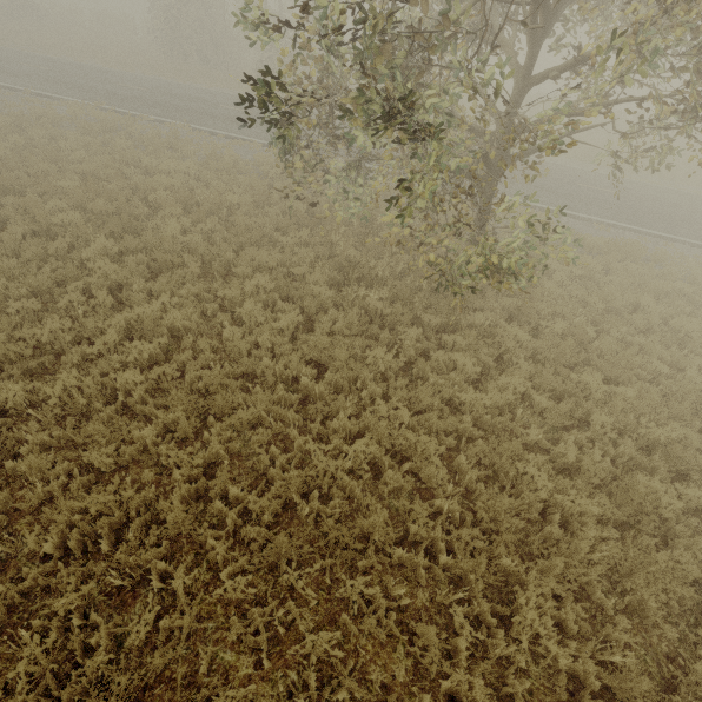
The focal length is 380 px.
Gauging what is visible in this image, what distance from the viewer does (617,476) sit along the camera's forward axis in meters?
6.45

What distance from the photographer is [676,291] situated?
1096 centimetres

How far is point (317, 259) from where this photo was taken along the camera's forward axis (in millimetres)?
9474

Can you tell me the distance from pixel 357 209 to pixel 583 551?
22.8 ft

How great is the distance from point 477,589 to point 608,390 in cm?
460

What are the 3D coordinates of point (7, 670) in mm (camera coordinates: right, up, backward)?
(-3417, -3175, -3690)

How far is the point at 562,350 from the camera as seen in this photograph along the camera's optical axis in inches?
315

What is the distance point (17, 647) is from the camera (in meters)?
3.82

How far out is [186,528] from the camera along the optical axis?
4711 mm

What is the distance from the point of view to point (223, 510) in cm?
498

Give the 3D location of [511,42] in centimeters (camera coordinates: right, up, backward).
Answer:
(335, 645, -791)

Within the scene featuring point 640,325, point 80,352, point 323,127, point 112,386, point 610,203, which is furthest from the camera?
point 610,203

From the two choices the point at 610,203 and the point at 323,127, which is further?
the point at 610,203

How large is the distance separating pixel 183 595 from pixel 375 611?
221 cm

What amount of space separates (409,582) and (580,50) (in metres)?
9.08

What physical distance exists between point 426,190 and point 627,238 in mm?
13231

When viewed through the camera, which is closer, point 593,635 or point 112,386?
point 593,635

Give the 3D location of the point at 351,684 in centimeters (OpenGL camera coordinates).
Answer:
(0, -335, -380)

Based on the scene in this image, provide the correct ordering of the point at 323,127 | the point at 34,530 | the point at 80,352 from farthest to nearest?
the point at 323,127 → the point at 80,352 → the point at 34,530

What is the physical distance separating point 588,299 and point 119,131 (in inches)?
699

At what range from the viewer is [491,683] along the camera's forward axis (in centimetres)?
420

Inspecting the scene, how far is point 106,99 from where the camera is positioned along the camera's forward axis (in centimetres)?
1722

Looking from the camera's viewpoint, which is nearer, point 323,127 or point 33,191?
point 323,127
